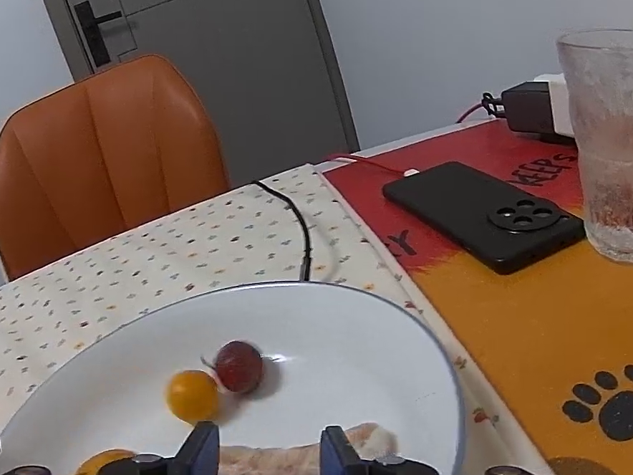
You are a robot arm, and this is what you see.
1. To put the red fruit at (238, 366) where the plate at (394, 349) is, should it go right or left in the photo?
right
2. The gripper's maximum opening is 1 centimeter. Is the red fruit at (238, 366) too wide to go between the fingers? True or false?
true
